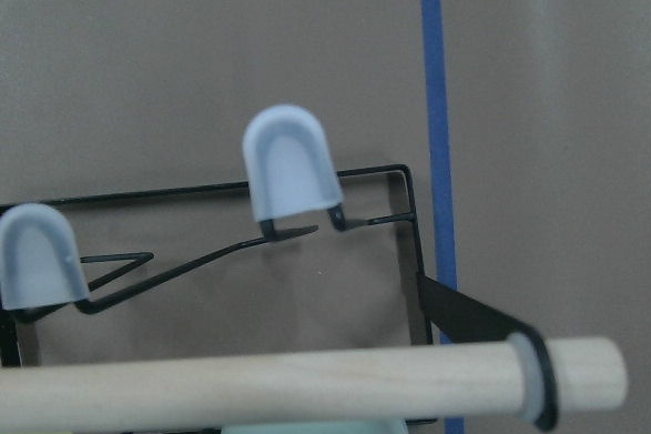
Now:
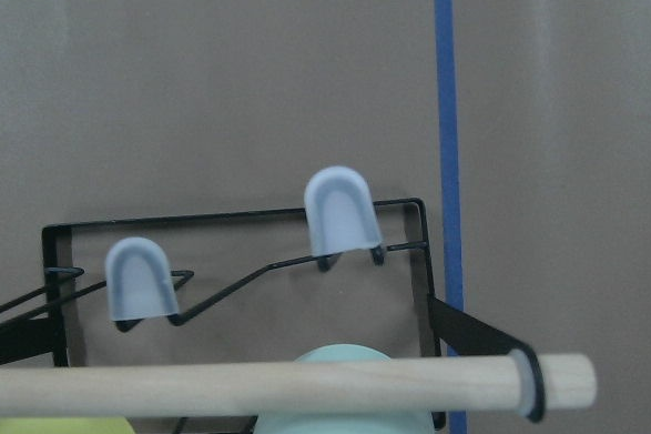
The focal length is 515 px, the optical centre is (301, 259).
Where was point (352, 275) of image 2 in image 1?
[330, 253]
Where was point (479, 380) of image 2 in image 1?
moved
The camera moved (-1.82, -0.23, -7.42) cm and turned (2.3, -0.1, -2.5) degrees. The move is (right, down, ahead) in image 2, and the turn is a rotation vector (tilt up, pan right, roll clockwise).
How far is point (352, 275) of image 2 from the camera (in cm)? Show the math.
Same point in image 1: (330, 253)
Lens distortion: small
Corrected for the turn = (330, 253) rotated by (-2.3, 0.1, 2.5) degrees = (331, 275)
Shift in x = 331 - 352 = -21 px
Pixels from centre = 331 - 301 = 30 px
Depth = (focal length × move right - pixels from centre × move ahead) / shift = (515 × (-1.82) - 30 × (-7.42)) / (-21) = (-937.3 - (-222.6)) / (-21) = -714.7 / (-21) = 34.0 cm
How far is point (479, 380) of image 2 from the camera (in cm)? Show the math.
Same point in image 1: it moved, so can't triangulate
Depth by eye ≈ 15.4 cm
